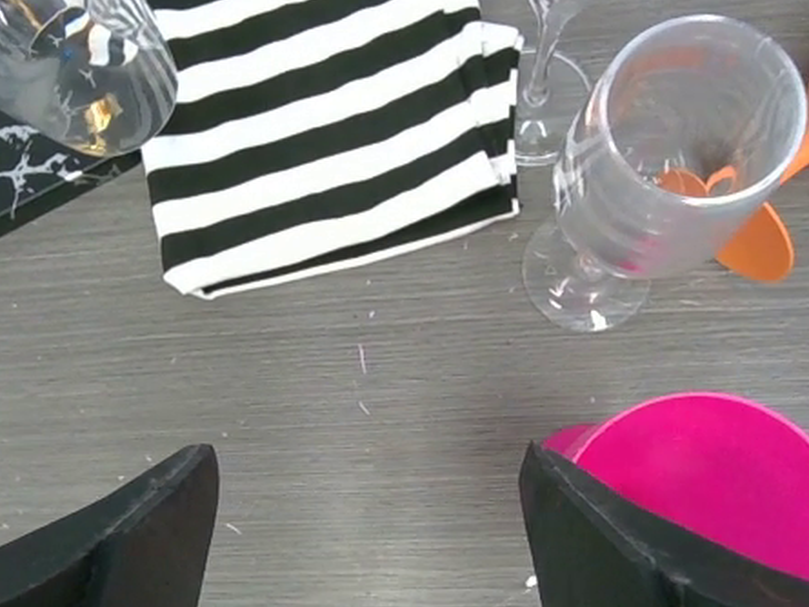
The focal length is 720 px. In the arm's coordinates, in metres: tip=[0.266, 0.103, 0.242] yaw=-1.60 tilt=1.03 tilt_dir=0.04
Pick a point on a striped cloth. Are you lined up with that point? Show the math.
Striped cloth: pixel (337, 139)
Where the gripper would land, going straight down: (428, 477)
Gap right in the image ≈ -0.046 m
Gap up in the image ≈ 0.185 m
Image right, in the arm's axes = (cos(yaw), sin(yaw)) = (cos(-1.60), sin(-1.60)) = (-0.029, -1.000)
Image up, in the arm's axes = (-sin(yaw), cos(yaw)) = (1.000, -0.029)
Move = gap right · image right + gap up · image up = -0.046 · (-0.029, -1.000) + 0.185 · (1.000, -0.029) = (0.186, 0.041) m
Target = tip + move = (0.266, 0.103) + (0.186, 0.041) = (0.452, 0.144) m
Distance to move = √(0.186² + 0.041²) = 0.190 m
Lined up (within 0.02 m)? 0.190 ≥ 0.02, so no
